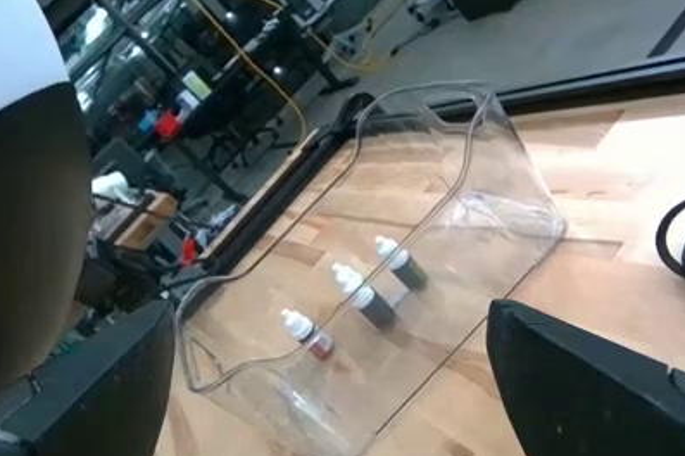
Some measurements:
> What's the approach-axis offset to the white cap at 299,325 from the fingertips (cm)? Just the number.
29.6
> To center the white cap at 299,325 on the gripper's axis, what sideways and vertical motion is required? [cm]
left by 0.5, down by 16.7
